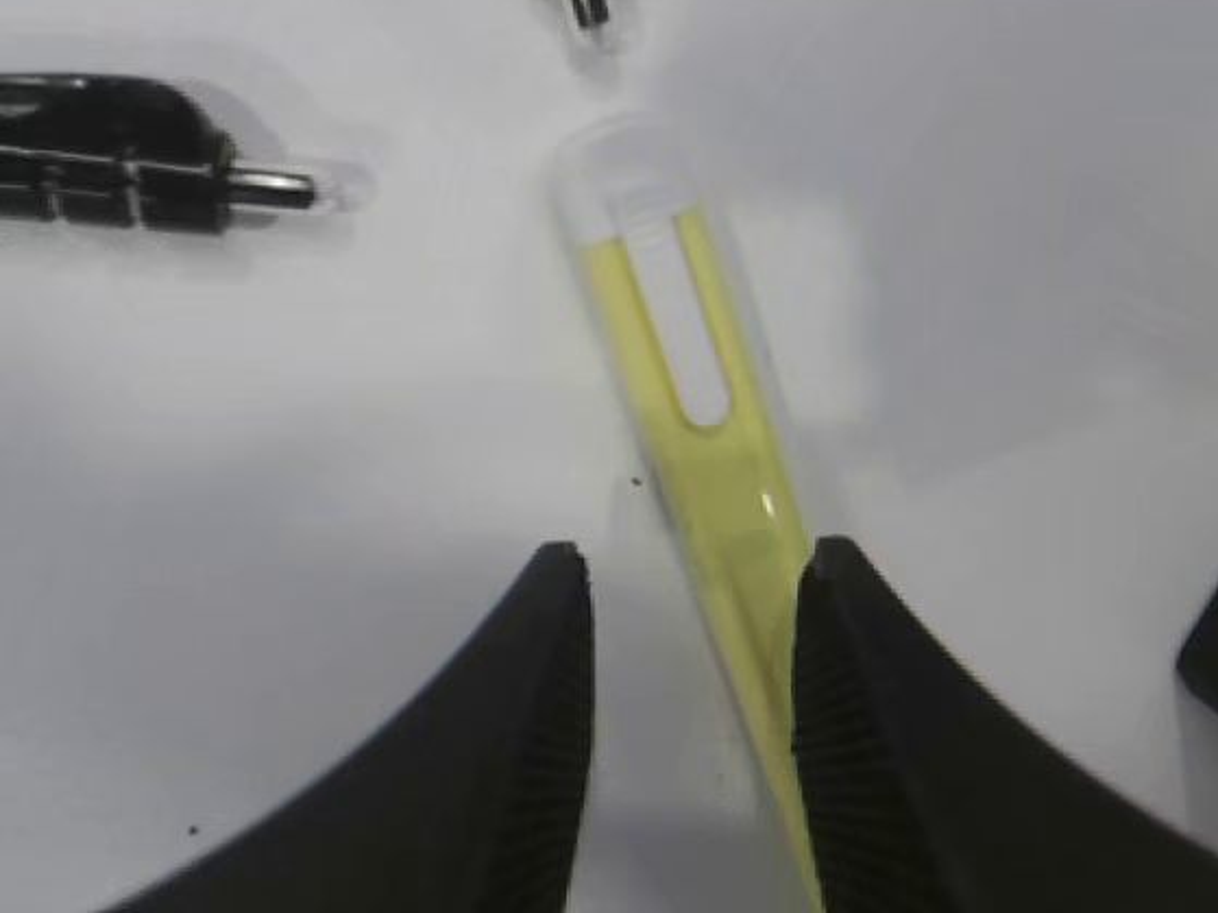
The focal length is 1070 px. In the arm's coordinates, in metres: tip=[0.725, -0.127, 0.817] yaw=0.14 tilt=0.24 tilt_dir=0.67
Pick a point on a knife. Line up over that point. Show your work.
Knife: pixel (687, 415)
Spot straight below the gripper: (664, 517)
Error right in the picture ≈ 0.003 m
Error up in the picture ≈ 0.014 m
Picture right, in the arm's axes = (cos(yaw), sin(yaw)) = (cos(0.14), sin(0.14)) = (0.990, 0.140)
Picture up, in the arm's axes = (-sin(yaw), cos(yaw)) = (-0.140, 0.990)
Move = error right × picture right + error up × picture up = 0.003 × (0.990, 0.140) + 0.014 × (-0.140, 0.990) = (0.001, 0.014) m
Goal = tip + move = (0.725, -0.127) + (0.001, 0.014) = (0.726, -0.113) m
Distance to move = √(0.001² + 0.014²) = 0.014 m
Lined up before moving (within 0.02 m)? 0.014 < 0.02, so yes
